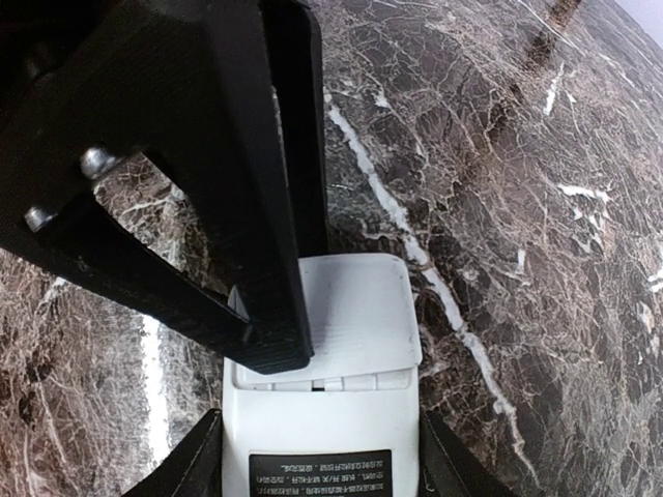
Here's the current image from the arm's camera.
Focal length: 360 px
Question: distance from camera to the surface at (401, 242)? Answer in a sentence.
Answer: The depth of the surface at (401, 242) is 5.0 inches.

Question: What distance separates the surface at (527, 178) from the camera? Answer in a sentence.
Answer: The z-distance from the camera to the surface at (527, 178) is 5.7 inches.

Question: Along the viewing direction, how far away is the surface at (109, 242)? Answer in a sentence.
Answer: The camera sees the surface at (109, 242) at a depth of 2.5 inches.

